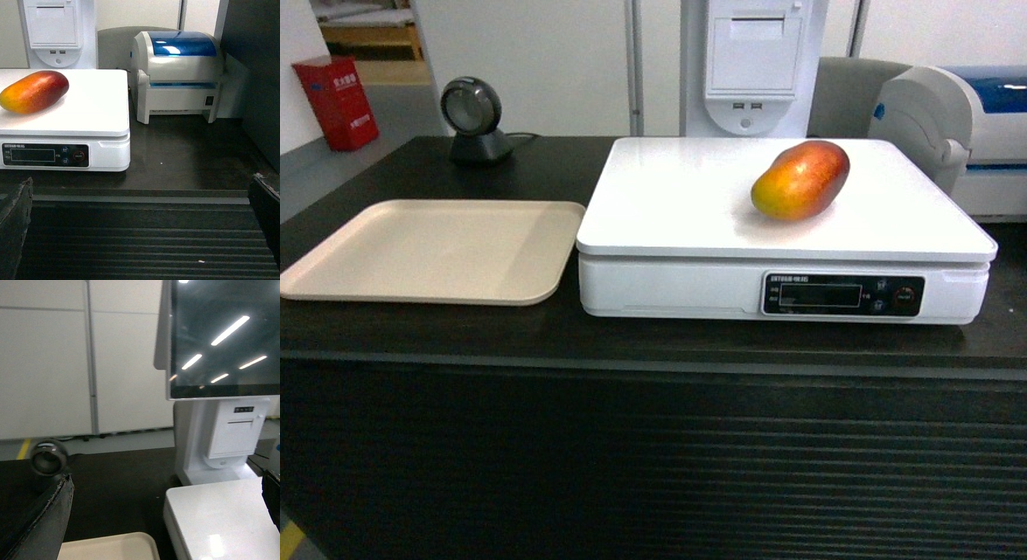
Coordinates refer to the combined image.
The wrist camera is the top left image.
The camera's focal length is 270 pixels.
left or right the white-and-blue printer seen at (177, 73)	right
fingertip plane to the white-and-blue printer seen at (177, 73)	42cm
